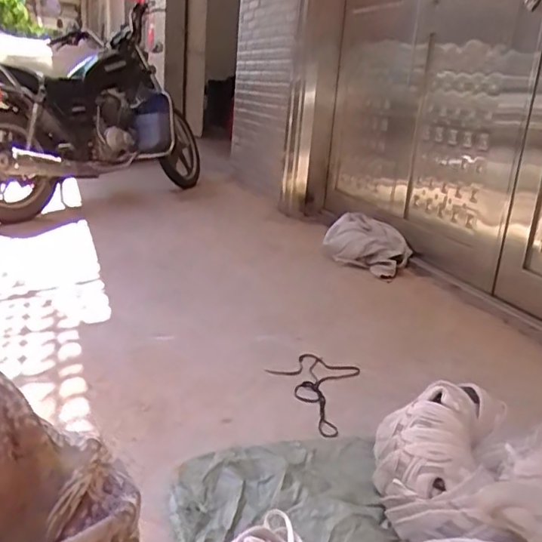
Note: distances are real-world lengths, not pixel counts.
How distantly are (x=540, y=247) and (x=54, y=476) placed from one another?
2062 mm

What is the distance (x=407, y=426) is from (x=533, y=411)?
2.020ft

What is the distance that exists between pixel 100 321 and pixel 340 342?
800 mm

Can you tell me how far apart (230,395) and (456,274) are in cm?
115.9

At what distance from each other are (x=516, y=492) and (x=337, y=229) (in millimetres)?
1776

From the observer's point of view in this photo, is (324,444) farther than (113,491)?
Yes

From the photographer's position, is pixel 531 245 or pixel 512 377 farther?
pixel 531 245

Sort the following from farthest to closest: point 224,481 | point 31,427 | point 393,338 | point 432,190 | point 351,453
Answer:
point 432,190 > point 393,338 > point 351,453 > point 224,481 > point 31,427

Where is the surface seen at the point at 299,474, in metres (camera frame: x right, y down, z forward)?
(0.053, 0.379, 1.079)

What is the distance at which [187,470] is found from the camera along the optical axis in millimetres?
1097

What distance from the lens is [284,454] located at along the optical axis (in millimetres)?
1139

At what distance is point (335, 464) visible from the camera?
1.132 meters

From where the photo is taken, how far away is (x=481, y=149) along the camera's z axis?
242.1 centimetres

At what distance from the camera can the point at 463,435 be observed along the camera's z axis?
1.014m

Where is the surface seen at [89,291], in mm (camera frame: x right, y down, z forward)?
(-678, 77, 2161)

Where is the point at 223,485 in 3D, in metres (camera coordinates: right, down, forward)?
(-0.088, 0.392, 1.058)

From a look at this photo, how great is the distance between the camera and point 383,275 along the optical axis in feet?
7.759

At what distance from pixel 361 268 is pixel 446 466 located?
59.42 inches

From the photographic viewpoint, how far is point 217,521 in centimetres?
99.5

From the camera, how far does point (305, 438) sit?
1.286m

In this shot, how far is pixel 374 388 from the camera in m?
1.501

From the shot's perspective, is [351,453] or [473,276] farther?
[473,276]

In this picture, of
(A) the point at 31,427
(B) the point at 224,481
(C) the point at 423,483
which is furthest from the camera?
(B) the point at 224,481
